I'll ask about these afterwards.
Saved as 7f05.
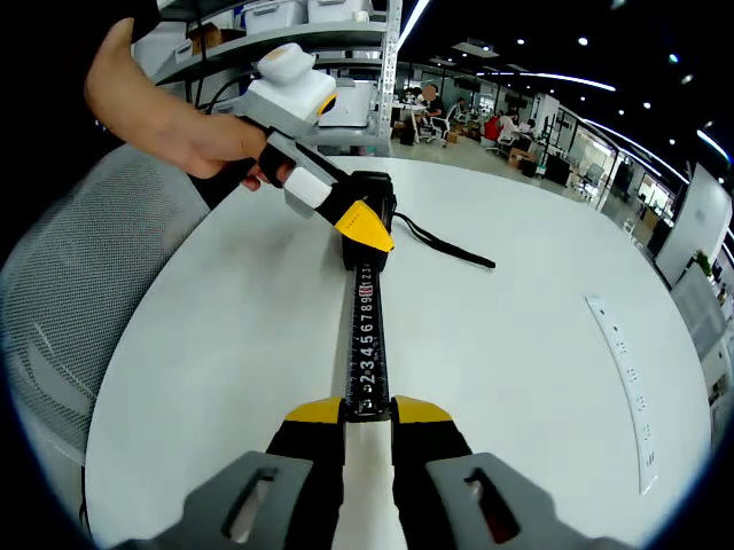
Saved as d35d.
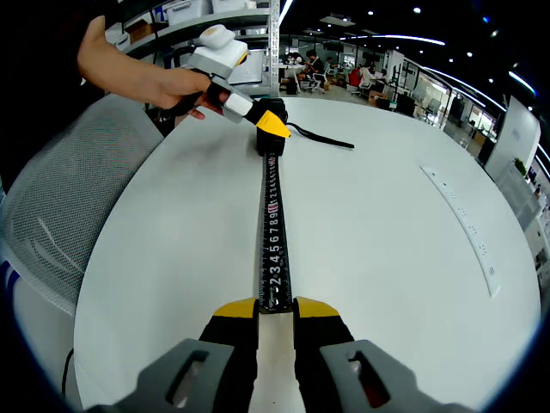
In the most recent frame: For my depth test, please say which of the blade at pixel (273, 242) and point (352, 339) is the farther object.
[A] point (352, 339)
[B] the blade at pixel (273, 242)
[B] the blade at pixel (273, 242)
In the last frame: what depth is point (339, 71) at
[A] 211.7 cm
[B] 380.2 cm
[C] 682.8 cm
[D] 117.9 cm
[B] 380.2 cm
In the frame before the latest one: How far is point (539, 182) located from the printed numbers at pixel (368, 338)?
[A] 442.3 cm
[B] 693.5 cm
[A] 442.3 cm
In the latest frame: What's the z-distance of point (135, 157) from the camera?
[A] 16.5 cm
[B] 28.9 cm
[B] 28.9 cm
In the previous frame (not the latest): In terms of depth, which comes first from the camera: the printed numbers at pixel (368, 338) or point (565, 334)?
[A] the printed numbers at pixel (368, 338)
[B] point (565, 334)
[A] the printed numbers at pixel (368, 338)
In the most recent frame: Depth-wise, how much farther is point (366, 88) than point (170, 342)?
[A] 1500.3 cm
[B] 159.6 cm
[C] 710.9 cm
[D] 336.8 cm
[D] 336.8 cm
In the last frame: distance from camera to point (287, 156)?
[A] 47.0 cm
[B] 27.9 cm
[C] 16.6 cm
[B] 27.9 cm
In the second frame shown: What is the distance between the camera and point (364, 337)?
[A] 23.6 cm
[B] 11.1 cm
[B] 11.1 cm
